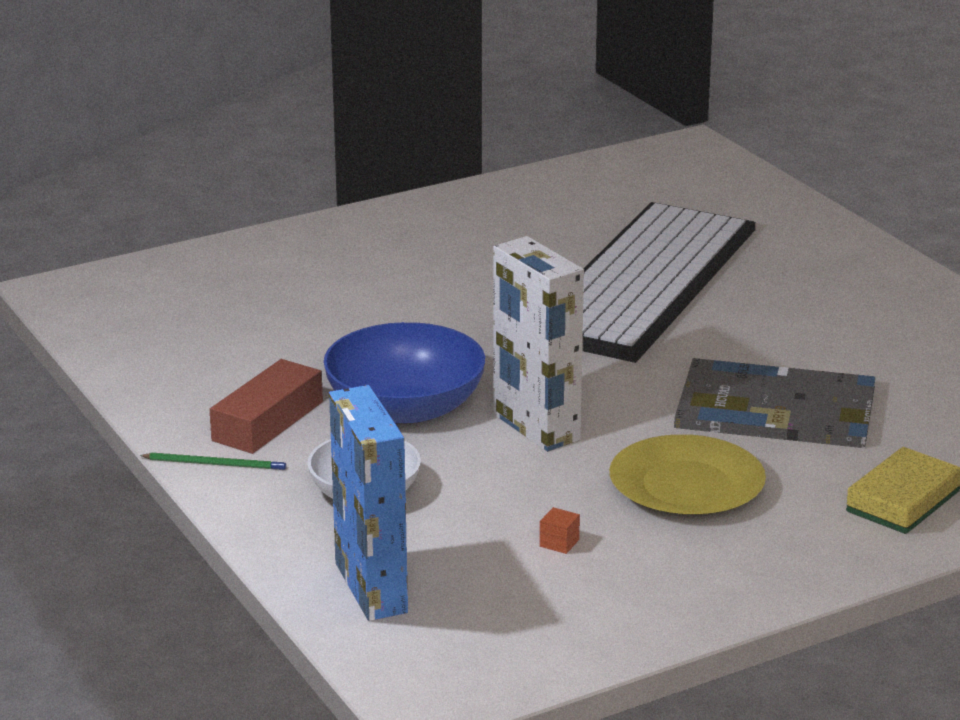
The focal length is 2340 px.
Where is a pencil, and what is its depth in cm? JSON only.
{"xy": [215, 461], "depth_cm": 222.1}
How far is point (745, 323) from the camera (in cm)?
248.3
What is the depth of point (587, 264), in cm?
258.2
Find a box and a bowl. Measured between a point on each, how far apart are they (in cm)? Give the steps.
Box: at (537, 342), depth ≈ 220.5 cm
Bowl: at (408, 367), depth ≈ 237.1 cm
Offset in the image plane ≈ 12.9 cm
Depth offset = 237.1 - 220.5 = 16.6 cm
Straight-line distance = √(offset in the image plane² + depth offset²) = √(12.9² + 16.6²) = 21.0 cm
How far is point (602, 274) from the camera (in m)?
2.551
